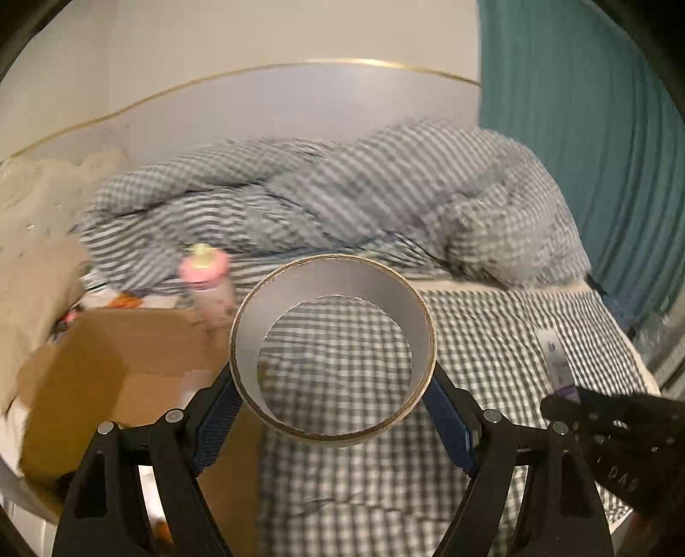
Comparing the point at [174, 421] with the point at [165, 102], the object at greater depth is the point at [165, 102].
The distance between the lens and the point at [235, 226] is 46 centimetres.
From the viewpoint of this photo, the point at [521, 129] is 100 centimetres away.
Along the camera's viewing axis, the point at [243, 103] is 99 centimetres out.
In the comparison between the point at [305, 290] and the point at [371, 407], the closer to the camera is the point at [305, 290].
